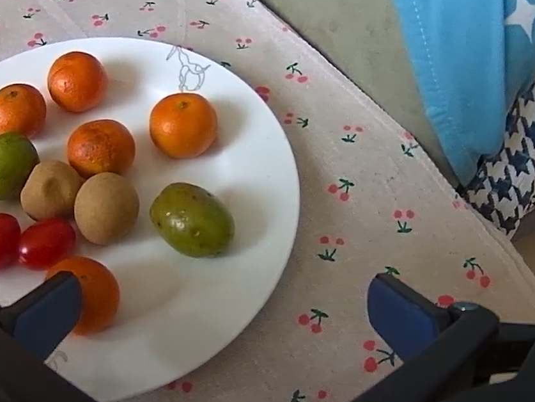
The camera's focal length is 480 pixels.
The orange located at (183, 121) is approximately 31 mm in width.
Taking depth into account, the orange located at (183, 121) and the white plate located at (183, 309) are 84 mm apart.
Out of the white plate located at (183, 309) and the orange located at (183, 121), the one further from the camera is the orange.
